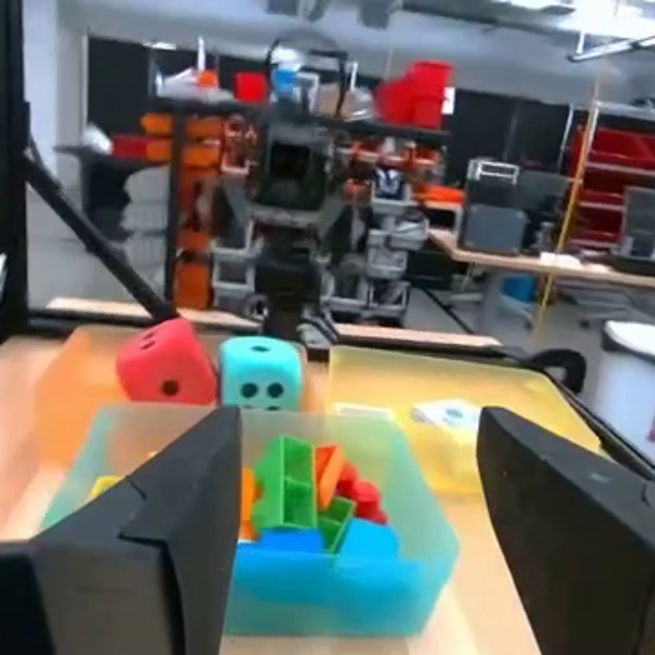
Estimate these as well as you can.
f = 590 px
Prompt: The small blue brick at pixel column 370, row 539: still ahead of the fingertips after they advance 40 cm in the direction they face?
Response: No.

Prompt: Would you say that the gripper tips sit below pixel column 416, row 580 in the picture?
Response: No.

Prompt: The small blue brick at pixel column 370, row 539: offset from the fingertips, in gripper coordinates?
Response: 30 mm right, then 221 mm down, then 238 mm forward.

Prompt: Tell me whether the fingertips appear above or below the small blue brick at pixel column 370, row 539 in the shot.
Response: Above.

